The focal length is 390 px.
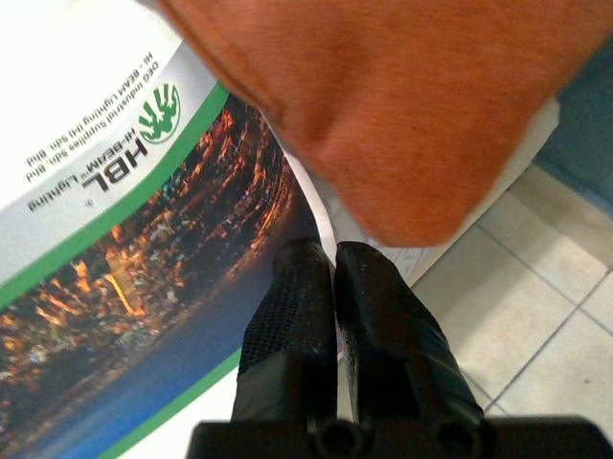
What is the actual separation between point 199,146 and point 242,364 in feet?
0.348

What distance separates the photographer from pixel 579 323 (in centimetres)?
56.8

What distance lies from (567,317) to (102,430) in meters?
0.631

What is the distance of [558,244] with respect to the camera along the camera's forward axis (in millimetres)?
605

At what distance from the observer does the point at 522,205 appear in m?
0.629

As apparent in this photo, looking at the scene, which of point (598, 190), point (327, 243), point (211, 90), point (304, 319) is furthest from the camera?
point (598, 190)

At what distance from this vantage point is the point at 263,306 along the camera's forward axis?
71 millimetres

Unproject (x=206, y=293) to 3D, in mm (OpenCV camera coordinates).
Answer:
(-41, 28, 158)

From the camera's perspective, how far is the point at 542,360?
0.559m

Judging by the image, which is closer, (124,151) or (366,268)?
(366,268)

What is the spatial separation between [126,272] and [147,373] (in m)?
0.043

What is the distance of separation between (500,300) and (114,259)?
22.97 inches

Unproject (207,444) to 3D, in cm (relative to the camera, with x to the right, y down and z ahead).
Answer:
(-1.4, 3.0, 5.3)

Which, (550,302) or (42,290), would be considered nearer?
(42,290)

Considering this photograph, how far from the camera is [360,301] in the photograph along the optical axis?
7.0 centimetres

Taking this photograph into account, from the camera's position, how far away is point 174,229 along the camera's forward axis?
15.5 cm

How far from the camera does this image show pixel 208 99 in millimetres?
145

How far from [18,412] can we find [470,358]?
0.565 meters

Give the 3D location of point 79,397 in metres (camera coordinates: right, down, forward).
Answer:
(-0.089, 0.067, 0.151)

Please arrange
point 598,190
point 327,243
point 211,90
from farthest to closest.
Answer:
1. point 598,190
2. point 211,90
3. point 327,243

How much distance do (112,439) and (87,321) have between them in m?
0.049

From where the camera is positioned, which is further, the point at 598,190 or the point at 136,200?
the point at 598,190

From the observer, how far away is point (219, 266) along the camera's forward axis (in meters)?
0.158
